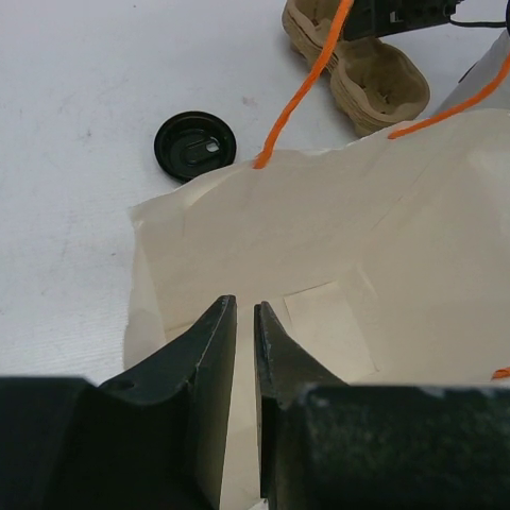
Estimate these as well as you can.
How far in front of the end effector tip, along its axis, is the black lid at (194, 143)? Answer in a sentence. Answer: That'd be 0.324 m.
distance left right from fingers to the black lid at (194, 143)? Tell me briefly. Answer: Something like 0.073 m left.
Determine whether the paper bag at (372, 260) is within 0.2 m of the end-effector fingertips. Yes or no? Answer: No.
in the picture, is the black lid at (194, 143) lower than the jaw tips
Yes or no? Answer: No.
